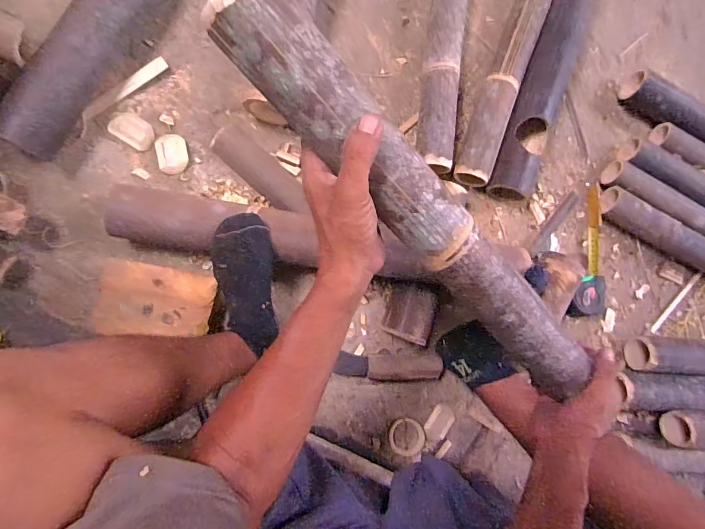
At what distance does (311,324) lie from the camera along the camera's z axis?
33.8cm

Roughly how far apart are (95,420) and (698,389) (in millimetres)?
976

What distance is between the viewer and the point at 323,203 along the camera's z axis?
0.33m

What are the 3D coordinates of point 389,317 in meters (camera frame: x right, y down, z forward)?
(0.065, 0.092, 0.714)

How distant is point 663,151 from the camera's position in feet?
2.77

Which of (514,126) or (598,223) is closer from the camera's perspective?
(514,126)

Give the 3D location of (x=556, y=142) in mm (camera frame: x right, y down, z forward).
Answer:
(405, -242, 813)

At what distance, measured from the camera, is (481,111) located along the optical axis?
72.8 centimetres

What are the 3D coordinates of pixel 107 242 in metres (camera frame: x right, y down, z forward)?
(-0.397, -0.036, 0.665)

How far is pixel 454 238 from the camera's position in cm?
37.5

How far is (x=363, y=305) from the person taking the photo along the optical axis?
0.73m

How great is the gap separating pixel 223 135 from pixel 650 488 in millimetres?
774

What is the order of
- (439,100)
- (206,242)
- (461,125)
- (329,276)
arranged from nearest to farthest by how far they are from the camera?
(329,276)
(206,242)
(439,100)
(461,125)

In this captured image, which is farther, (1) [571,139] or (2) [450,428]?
(1) [571,139]

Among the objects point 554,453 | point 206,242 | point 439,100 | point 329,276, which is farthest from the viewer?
point 439,100

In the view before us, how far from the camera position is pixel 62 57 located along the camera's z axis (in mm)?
599

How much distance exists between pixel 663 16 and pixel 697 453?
35.99 inches

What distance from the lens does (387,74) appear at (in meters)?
0.76

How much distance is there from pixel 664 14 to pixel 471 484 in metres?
1.07

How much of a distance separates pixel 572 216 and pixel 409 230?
0.60 meters

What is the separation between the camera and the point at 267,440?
338mm

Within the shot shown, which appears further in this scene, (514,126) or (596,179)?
(596,179)

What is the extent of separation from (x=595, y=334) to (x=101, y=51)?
1.01 meters
